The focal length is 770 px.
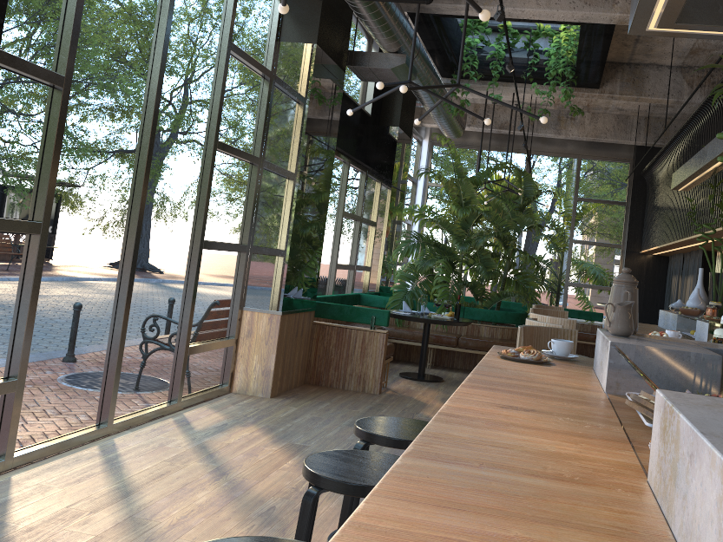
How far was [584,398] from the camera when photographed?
2093 millimetres

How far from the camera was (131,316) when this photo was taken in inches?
216

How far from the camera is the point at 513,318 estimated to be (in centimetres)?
1061

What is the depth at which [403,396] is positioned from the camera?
795 centimetres

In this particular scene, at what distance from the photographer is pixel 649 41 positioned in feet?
30.1

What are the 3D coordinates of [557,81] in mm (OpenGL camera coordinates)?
(2508, 2420, -9573)

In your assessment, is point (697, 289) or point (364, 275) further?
point (364, 275)

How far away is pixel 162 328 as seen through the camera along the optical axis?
593 cm

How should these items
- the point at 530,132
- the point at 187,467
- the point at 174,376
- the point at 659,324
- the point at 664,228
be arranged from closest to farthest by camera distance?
the point at 187,467, the point at 174,376, the point at 659,324, the point at 664,228, the point at 530,132

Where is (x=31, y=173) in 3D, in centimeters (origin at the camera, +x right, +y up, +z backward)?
(-177, 53, -426)

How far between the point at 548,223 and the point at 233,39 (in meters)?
9.48

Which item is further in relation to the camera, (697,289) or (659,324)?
(659,324)

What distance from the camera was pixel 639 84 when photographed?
10158 millimetres

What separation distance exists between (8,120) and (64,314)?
125 centimetres

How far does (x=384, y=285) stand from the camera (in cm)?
1129

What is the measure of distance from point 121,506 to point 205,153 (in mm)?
3030

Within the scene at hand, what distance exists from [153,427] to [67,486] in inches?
55.6

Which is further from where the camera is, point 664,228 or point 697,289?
point 664,228

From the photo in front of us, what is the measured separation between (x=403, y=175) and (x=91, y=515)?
8446 millimetres

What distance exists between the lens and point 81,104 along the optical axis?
4.57 metres

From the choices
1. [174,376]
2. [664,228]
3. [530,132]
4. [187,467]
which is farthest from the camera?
[530,132]

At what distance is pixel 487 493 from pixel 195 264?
17.4 feet

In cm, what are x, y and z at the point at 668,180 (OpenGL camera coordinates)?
(463, 135, -1127)
